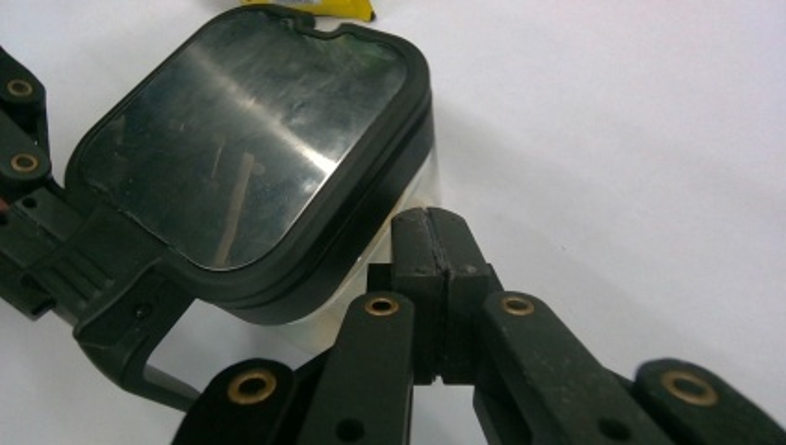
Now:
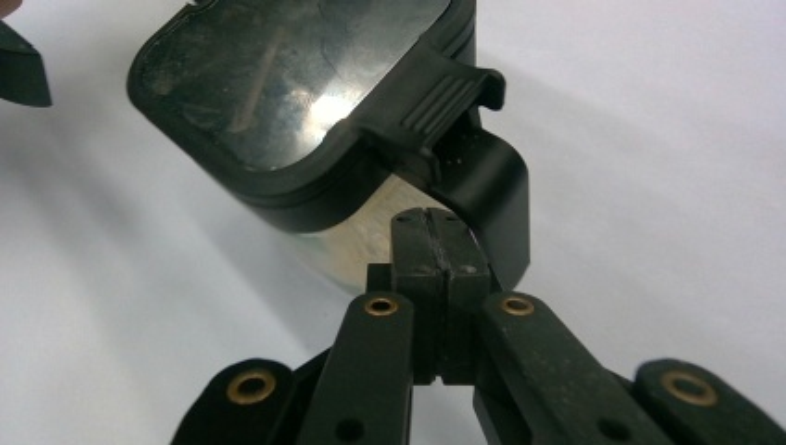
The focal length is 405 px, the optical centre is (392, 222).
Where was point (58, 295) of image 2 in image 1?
[44, 394]
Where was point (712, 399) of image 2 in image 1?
on the gripper
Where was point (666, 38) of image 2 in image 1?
[738, 134]
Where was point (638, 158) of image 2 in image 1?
[724, 274]
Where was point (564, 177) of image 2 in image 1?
[642, 290]
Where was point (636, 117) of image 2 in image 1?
[716, 225]
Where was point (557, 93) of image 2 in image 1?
[624, 189]
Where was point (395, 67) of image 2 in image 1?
moved
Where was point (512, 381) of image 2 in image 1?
on the gripper
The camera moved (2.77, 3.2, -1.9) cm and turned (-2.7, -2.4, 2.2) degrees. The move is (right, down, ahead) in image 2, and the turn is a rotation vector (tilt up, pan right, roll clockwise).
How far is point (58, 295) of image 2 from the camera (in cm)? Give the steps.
In image 1: (44, 394)
Lens distortion: small
With the camera's turn undone = (44, 394) rotated by (2.7, 2.4, -2.2) degrees = (85, 379)
Disparity in y = 379 - 295 = 84 px
Pixels from centre = 379 - 222 = 157 px
Depth = (focal length * move down - pixels from centre * move ahead) / disparity = (405 * 3.2 - 157 * (-1.9)) / 84 = (1296 - (-298.3)) / 84 = 1594.3 / 84 = 19.0 cm
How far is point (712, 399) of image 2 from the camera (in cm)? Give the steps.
In image 1: it moves with the camera, so can't triangulate
Depth by eye ~ 5.2 cm
